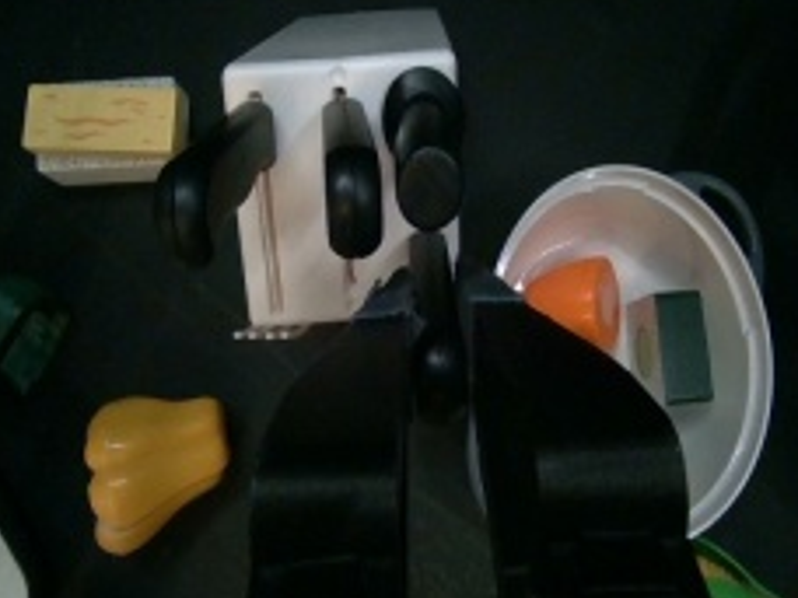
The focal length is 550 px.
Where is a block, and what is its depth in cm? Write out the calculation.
Pixel: (670, 340)
Endpoints: (630, 352), (706, 345)
Span in the image = √((706 - 630)² + (352 - 345)²) = 76 px
True span ≈ 3.5 cm
Distance = focal length · true span / span in the image = 550 · 3.5 / 76 = 25.3 cm
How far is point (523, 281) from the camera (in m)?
0.273
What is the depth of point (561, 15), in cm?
31.4
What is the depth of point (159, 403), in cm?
26.1
